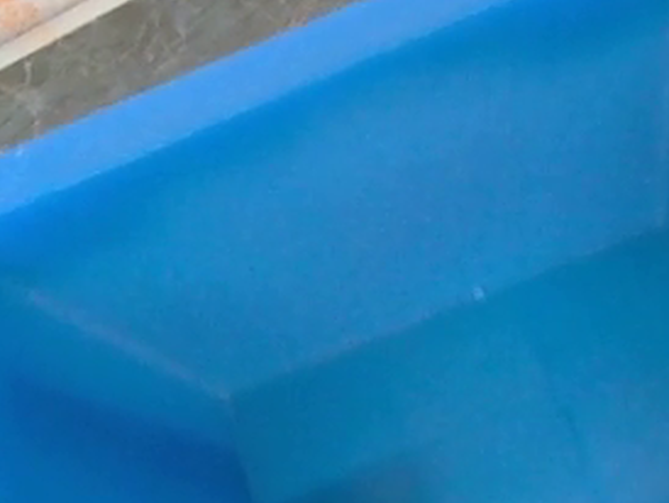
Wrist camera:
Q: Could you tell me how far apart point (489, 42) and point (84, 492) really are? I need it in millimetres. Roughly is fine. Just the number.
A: 106
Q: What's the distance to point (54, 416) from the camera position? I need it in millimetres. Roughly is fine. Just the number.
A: 178
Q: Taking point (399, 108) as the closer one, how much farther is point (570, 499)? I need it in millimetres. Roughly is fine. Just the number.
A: 56
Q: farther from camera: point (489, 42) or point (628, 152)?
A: point (628, 152)
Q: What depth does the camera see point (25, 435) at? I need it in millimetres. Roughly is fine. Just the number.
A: 167
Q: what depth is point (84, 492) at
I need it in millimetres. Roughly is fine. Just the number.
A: 176
